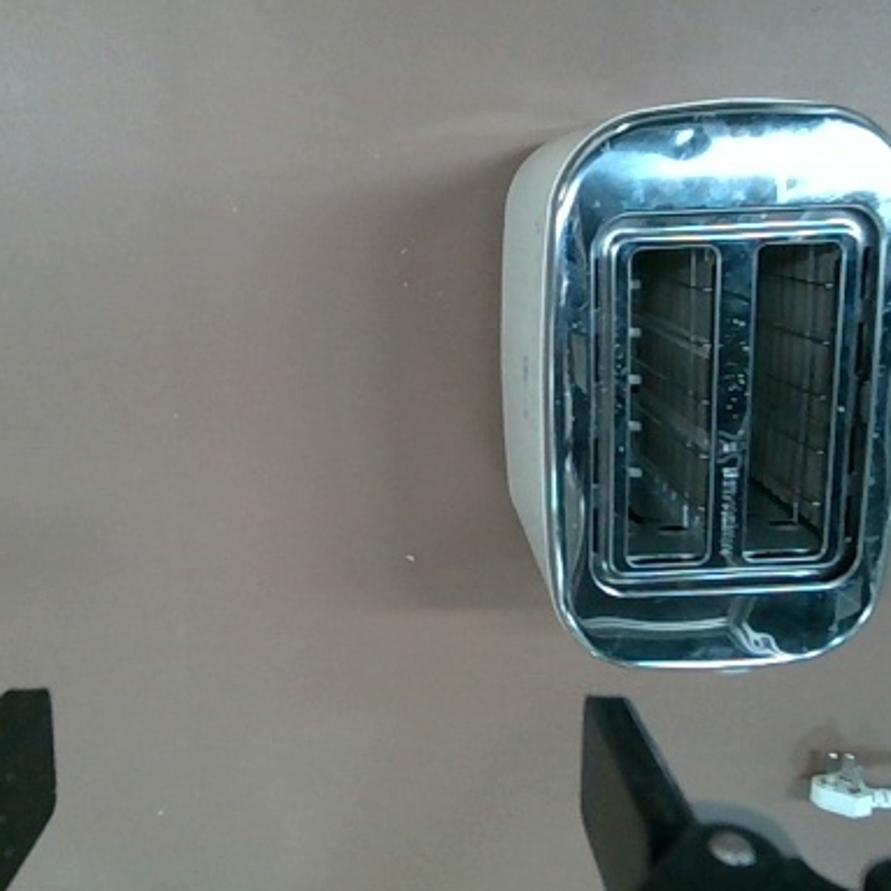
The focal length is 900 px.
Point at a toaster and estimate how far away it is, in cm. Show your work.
Position in the image: (708, 257)
Opposite edges: (707, 103), (707, 666)
Apparent span = 666 - 103 = 563 px
Actual span: about 24.7 cm
Distance = focal length * actual span / apparent span = 900 * 24.7 / 563 = 39.5 cm
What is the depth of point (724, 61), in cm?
53.0
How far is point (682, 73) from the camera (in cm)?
53.2
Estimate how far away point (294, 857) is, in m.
0.63
